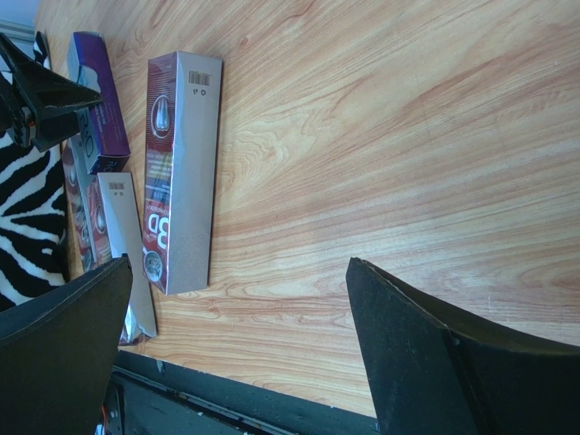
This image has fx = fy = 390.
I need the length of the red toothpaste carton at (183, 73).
That's around 0.192 metres.
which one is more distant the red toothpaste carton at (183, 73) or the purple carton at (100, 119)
The purple carton is further away.
